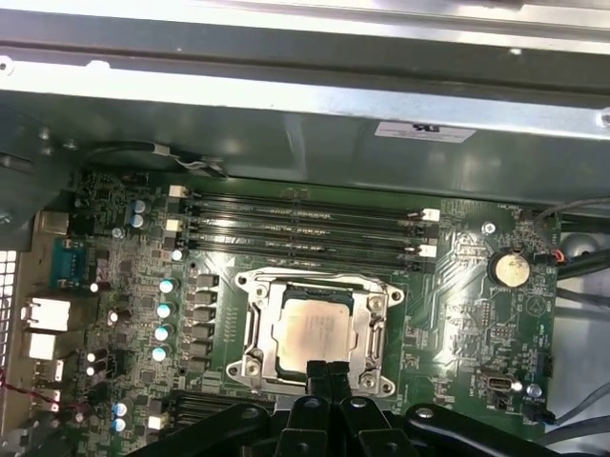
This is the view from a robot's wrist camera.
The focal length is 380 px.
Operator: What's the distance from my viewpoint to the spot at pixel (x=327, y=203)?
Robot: about 23.1 cm
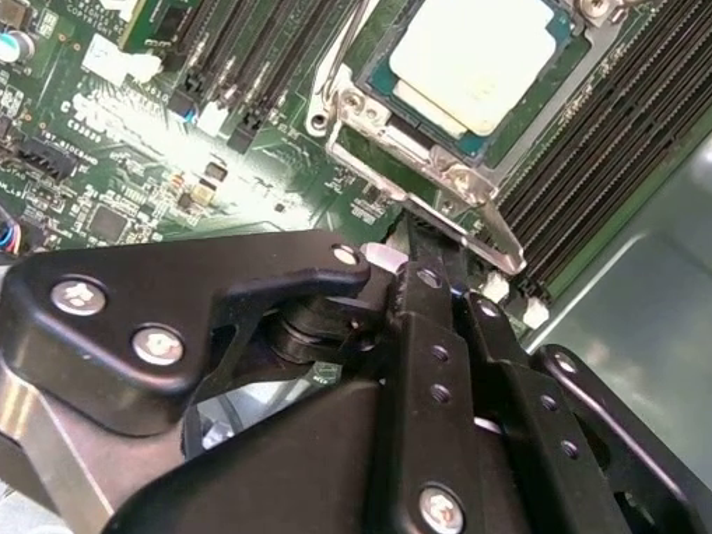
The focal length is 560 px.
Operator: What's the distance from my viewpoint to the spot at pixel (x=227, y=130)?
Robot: about 17.5 cm
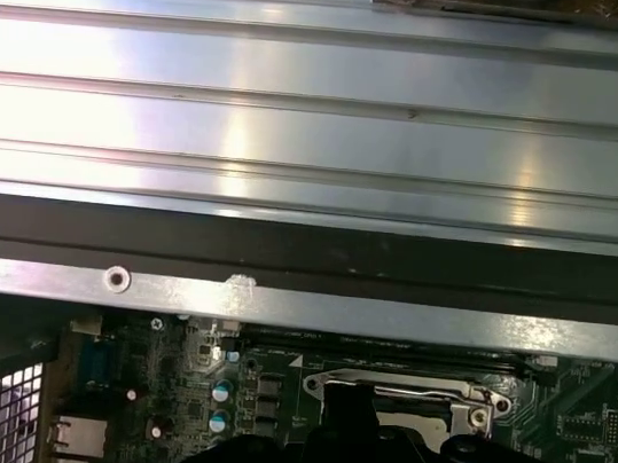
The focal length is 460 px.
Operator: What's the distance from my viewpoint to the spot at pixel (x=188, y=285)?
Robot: about 8.2 cm
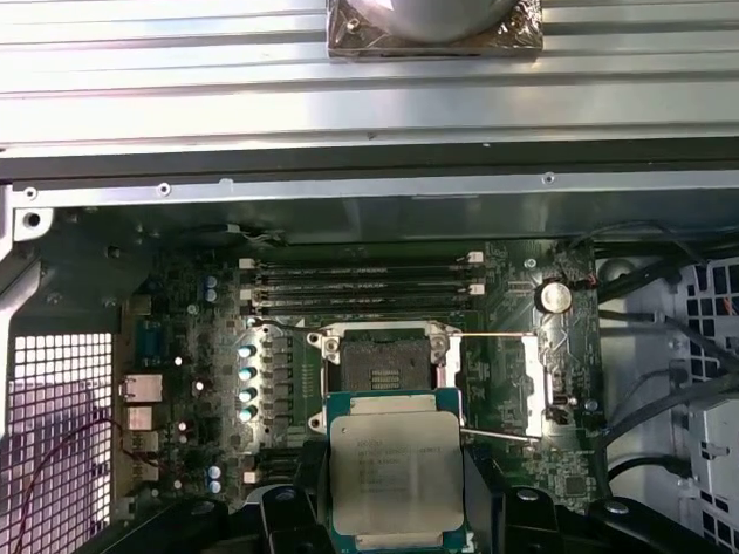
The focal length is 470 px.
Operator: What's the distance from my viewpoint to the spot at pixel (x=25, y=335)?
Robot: about 20.7 cm
